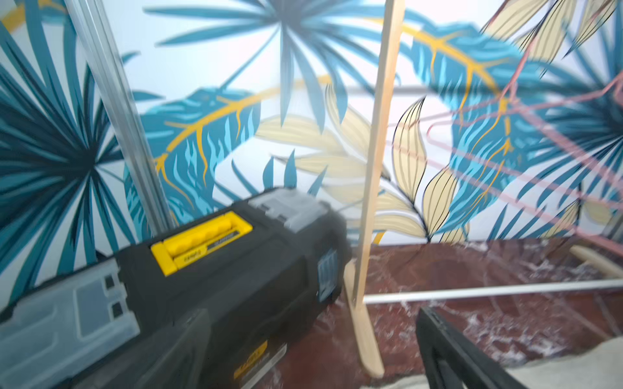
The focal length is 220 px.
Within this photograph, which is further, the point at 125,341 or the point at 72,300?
the point at 72,300

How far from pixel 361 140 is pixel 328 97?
0.369 ft

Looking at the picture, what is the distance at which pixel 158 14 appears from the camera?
14.19 inches

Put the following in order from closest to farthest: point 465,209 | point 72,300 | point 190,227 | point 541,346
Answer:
1. point 72,300
2. point 190,227
3. point 541,346
4. point 465,209

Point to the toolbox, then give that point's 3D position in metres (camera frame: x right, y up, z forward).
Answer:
(219, 286), at (-0.101, -0.096, 0.242)

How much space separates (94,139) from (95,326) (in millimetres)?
307

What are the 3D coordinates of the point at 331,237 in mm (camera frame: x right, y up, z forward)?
(33, -66, 347)

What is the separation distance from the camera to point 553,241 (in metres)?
0.59

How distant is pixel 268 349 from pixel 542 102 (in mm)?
705

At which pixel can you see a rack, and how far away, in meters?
(373, 169), 0.288 meters

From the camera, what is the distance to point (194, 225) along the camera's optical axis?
0.34 metres

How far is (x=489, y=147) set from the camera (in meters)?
0.51

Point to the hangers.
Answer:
(539, 107)

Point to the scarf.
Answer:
(573, 363)

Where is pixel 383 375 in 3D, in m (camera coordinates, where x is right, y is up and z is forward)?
(0.108, -0.252, 0.322)

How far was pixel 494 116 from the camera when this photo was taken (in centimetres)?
47.8

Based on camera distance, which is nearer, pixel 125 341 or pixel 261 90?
pixel 125 341

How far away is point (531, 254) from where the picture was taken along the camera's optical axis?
1.782 feet

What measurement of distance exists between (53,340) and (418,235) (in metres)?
0.65

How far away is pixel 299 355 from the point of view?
13.77 inches

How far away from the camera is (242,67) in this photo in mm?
403
